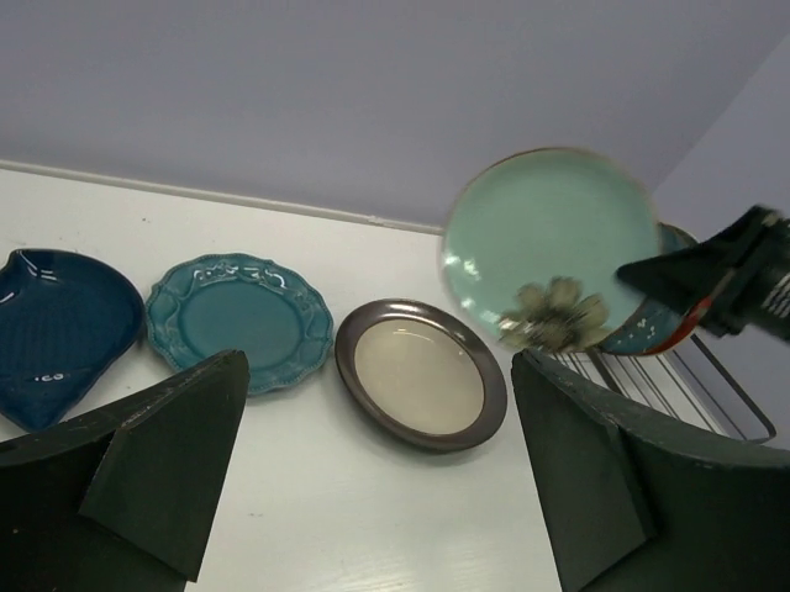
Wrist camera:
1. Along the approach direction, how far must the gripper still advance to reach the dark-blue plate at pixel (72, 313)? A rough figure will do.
The axial distance from the jaws to the dark-blue plate at pixel (72, 313) is 20 cm.
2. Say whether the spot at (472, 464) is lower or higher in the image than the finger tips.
In the image, the spot at (472, 464) appears lower than the finger tips.
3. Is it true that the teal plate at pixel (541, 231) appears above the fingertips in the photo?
Yes.
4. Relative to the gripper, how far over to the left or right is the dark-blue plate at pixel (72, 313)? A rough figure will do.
The lateral move that lines the hand up with the dark-blue plate at pixel (72, 313) is 31 cm to the left.
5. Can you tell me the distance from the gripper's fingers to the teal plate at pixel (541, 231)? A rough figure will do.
The teal plate at pixel (541, 231) lies roughly 36 cm from the fingertips.
